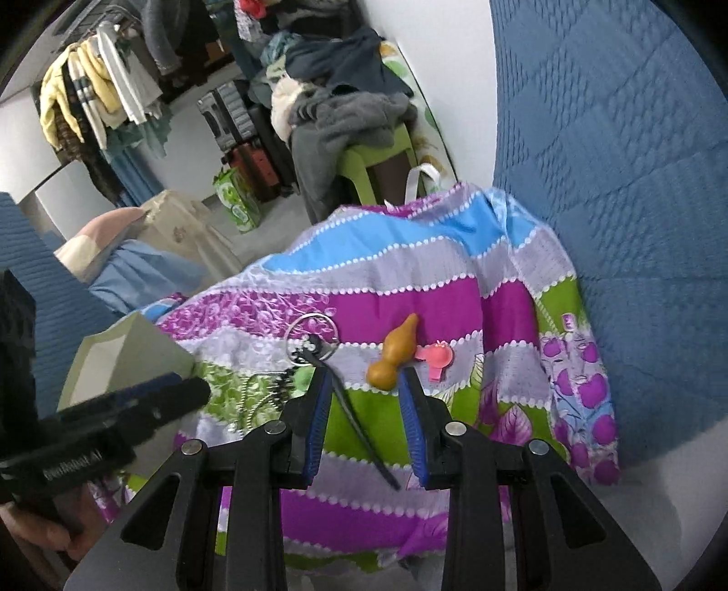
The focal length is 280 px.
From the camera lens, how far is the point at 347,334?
0.956ft

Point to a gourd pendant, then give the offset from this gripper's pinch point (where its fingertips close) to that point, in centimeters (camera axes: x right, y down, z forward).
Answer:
[394, 353], offset (2.7, 0.7, 11.2)

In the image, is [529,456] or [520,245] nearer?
[529,456]

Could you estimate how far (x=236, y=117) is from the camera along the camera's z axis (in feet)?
3.99

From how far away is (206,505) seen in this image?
2.04 inches

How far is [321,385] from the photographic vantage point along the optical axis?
10.6 centimetres

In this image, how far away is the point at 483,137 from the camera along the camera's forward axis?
17.24 inches

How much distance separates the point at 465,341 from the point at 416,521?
0.518 ft

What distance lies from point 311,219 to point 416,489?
904 millimetres

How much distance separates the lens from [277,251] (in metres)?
1.26

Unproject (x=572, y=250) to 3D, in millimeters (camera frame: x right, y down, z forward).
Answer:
(185, -46, 192)

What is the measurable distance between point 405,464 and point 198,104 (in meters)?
1.83

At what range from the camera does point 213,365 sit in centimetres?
28.7

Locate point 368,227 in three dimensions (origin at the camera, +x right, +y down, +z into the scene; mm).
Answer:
(9, -98, 351)

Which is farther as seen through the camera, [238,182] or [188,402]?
[238,182]

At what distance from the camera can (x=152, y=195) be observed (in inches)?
73.26

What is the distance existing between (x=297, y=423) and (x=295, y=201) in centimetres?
164.3

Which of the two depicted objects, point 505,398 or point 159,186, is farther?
point 159,186
